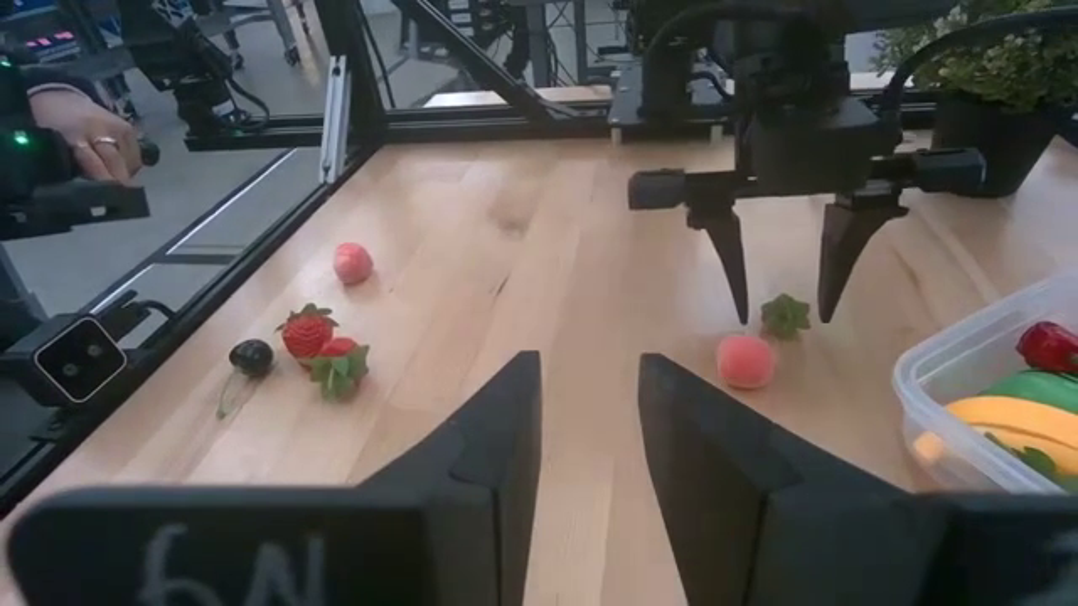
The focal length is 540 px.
Edge to edge, the pink fruit at [747, 354] spans 3 cm.
In camera coordinates, the pink fruit at [747, 354] has a depth of 30 cm.
